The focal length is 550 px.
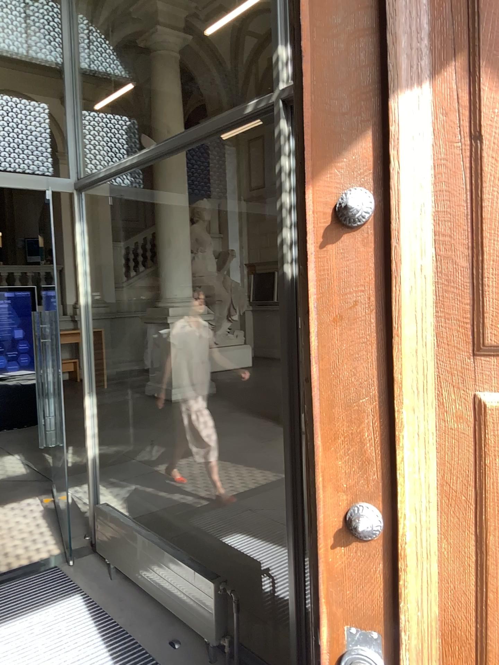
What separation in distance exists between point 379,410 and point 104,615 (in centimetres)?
252

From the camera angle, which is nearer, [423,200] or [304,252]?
[423,200]

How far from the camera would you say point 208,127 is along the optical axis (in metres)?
2.35

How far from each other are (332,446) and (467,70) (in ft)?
2.05

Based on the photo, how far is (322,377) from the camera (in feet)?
3.08

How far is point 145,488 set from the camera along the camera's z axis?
4.57 metres

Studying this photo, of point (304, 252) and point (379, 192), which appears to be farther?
point (304, 252)

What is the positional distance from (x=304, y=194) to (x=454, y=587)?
0.69 m

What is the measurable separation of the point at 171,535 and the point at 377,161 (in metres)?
2.59

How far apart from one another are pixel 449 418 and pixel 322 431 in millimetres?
209

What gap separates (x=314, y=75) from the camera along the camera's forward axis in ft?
2.96

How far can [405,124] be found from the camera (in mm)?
845

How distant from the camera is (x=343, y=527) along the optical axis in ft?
3.11

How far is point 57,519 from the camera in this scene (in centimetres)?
404

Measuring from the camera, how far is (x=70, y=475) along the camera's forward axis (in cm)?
496

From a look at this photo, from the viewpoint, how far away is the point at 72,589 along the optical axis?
309cm

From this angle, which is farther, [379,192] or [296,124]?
[296,124]

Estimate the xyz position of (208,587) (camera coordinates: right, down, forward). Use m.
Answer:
(-0.18, 1.16, 2.46)

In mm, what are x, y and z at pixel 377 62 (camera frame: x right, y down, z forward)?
(201, -411, 864)

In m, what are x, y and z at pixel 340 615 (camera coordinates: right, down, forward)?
(0.16, 0.51, 0.96)

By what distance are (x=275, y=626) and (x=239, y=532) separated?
112 centimetres
